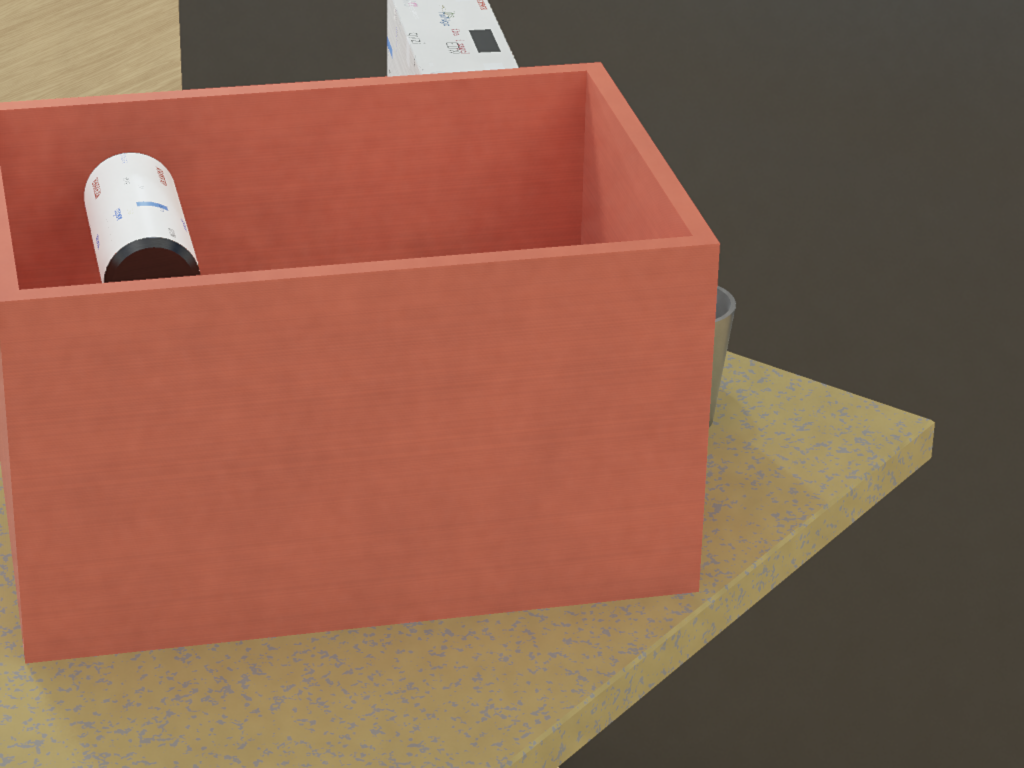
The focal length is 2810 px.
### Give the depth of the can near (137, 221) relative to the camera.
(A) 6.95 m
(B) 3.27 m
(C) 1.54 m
C

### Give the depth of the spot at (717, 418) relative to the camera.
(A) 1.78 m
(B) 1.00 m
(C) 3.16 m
A

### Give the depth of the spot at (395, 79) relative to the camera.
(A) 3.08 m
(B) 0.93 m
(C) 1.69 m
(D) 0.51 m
C

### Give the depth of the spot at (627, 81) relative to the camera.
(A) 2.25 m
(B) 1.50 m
A

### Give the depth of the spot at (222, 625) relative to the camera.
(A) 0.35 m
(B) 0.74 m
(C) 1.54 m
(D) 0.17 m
C

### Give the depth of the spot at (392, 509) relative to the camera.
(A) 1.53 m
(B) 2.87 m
A

